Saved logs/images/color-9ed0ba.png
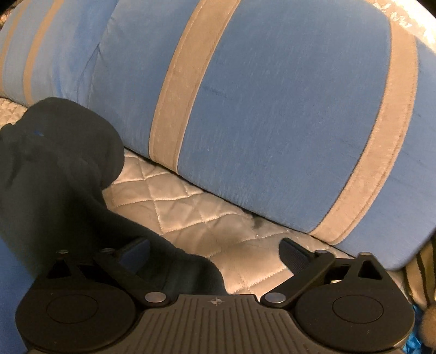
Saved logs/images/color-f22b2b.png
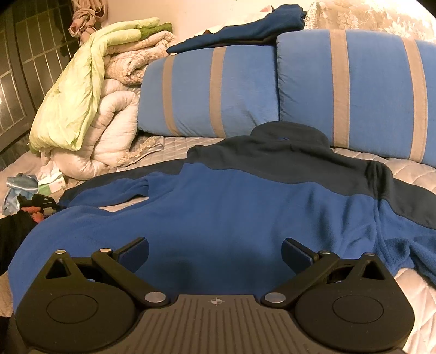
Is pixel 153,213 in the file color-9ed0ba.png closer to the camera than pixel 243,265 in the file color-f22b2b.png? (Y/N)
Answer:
Y
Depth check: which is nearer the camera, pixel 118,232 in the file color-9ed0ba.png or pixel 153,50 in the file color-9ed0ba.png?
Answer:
Pixel 118,232 in the file color-9ed0ba.png
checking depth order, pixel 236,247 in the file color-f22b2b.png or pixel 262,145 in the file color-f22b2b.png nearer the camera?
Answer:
Pixel 236,247 in the file color-f22b2b.png
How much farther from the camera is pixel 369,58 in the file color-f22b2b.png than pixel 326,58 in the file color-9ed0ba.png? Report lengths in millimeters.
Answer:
168 millimeters
